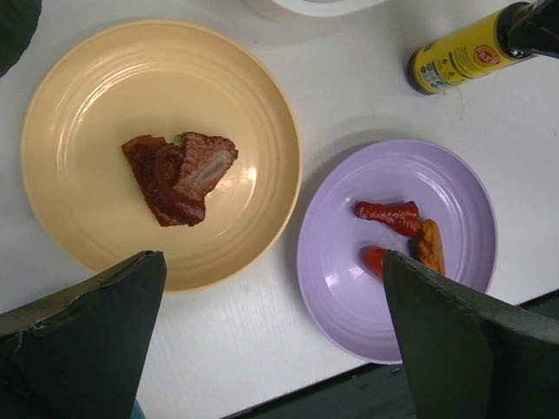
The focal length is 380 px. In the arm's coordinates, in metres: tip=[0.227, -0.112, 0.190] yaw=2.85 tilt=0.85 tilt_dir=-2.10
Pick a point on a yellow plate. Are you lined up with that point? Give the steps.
Yellow plate: pixel (158, 78)
Where the gripper would land, going straight down: (221, 225)
Gap right in the picture ≈ -0.049 m
Gap up in the picture ≈ 0.114 m
Picture right, in the arm's axes = (cos(yaw), sin(yaw)) = (cos(2.85), sin(2.85)) = (-0.958, 0.287)
Picture up, in the arm's axes = (-sin(yaw), cos(yaw)) = (-0.287, -0.958)
Move = gap right · picture right + gap up · picture up = -0.049 · (-0.958, 0.287) + 0.114 · (-0.287, -0.958) = (0.014, -0.123) m
New position = tip + move = (0.227, -0.112) + (0.014, -0.123) = (0.241, -0.235) m
Length of the move = √(0.014² + (-0.123)²) = 0.124 m
Lined up (within 0.02 m)? 0.124 ≥ 0.02, so no
